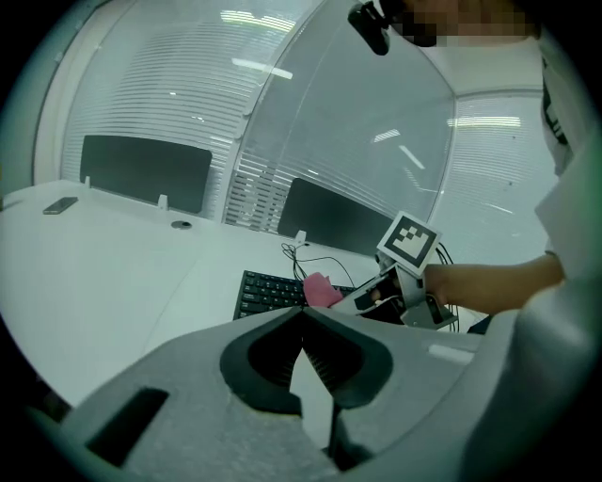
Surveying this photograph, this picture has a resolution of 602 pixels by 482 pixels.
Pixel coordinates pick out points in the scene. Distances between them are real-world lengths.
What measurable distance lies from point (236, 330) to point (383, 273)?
0.569ft

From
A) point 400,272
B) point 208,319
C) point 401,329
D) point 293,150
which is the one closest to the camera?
point 401,329

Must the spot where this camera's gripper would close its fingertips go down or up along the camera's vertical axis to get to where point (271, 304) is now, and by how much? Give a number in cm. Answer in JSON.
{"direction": "down", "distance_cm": 5.8}

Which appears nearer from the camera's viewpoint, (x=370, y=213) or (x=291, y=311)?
(x=291, y=311)

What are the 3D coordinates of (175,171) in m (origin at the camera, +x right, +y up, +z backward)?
(-0.450, 0.239, -0.382)

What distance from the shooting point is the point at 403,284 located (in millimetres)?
142

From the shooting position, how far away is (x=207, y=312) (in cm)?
18.0

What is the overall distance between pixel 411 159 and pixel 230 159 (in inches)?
36.91

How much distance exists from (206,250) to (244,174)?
325 millimetres

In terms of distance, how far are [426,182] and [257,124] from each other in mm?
1045

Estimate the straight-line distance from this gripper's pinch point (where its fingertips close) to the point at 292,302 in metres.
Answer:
0.149

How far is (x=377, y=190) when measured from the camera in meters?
0.663

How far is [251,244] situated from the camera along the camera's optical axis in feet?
1.462

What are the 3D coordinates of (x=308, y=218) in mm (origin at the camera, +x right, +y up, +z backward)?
(29, 81, -582)

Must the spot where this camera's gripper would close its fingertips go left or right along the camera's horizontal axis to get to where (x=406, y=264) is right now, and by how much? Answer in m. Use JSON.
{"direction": "right", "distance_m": 0.117}

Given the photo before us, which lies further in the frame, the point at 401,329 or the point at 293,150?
the point at 293,150

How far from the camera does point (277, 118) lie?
44.4 cm

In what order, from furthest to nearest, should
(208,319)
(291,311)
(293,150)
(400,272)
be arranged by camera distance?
1. (293,150)
2. (208,319)
3. (400,272)
4. (291,311)

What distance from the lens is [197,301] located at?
18.7 cm

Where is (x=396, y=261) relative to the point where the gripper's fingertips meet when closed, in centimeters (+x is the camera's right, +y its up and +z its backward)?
(10.9, 2.5, -4.4)

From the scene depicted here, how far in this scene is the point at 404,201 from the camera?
2.415ft

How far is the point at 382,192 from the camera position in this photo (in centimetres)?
67.4

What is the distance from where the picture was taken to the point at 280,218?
555 mm

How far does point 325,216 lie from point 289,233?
17.3cm

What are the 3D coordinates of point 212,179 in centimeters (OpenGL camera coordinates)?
(-33.5, 22.2, -46.1)

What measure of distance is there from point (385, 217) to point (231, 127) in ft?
2.654

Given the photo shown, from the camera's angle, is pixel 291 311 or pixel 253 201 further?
pixel 253 201
